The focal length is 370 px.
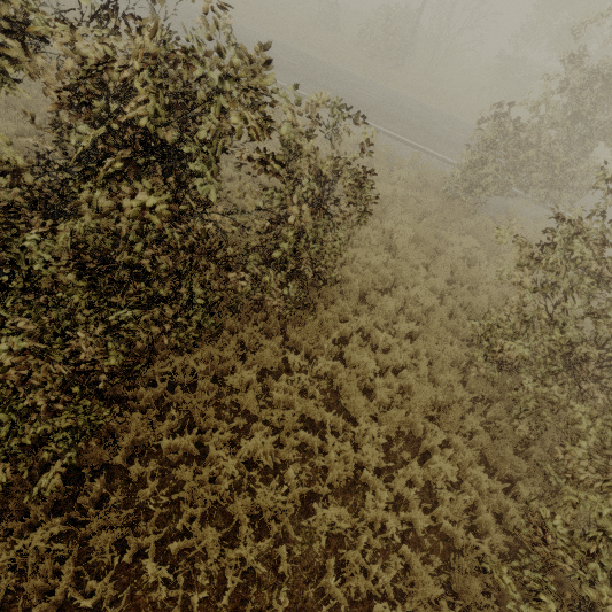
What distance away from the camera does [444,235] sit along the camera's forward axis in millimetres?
11100

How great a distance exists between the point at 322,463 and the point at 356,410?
44.3 inches

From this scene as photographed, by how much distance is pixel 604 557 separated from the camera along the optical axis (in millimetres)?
3614

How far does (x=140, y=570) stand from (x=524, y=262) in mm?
6659

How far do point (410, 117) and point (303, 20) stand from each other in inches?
734

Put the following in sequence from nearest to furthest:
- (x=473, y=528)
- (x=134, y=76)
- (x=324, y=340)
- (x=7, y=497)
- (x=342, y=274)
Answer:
(x=134, y=76) → (x=7, y=497) → (x=473, y=528) → (x=324, y=340) → (x=342, y=274)

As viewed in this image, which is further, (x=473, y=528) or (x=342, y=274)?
(x=342, y=274)

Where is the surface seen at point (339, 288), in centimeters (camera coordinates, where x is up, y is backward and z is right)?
(41, -840, 79)

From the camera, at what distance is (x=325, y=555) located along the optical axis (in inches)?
202

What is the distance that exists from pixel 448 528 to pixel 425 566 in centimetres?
103

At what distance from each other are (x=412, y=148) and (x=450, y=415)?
1319 cm

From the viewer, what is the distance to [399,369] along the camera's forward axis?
7459 mm

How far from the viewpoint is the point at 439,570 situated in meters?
5.23

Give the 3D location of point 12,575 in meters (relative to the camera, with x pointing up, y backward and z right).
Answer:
(-2.98, -4.40, -3.24)

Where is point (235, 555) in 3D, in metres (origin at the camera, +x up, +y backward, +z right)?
(-3.13, -4.81, -0.86)

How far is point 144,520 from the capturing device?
5.04 metres

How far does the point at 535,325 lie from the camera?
254 inches

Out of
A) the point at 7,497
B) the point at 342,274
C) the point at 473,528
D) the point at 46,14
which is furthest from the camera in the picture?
the point at 342,274

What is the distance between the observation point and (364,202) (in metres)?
5.71

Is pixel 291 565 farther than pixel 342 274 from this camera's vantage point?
No

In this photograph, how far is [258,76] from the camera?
336cm

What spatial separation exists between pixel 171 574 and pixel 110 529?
0.97 meters

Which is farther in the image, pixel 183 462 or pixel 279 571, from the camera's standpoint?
pixel 183 462
